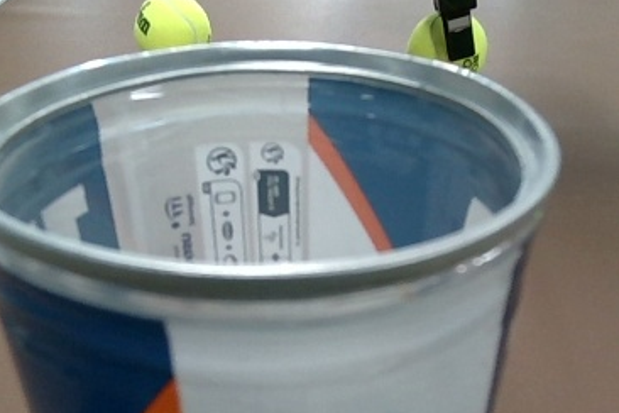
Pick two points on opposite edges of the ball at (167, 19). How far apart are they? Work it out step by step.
Physical size ≈ 6.1 cm
Endpoints: (134, 24), (206, 15)
Apparent size = √((206 - 134)² + (24 - 15)²) = 73 px
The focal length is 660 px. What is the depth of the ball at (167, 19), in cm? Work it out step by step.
Depth = focal length × physical size / apparent size = 660 × 6.1 / 73 = 55.2 cm
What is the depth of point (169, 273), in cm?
7.3
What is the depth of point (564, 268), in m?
0.392
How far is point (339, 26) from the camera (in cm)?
69.5
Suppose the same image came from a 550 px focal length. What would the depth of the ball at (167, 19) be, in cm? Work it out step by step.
Depth = focal length × physical size / apparent size = 550 × 6.1 / 73 = 46.0 cm
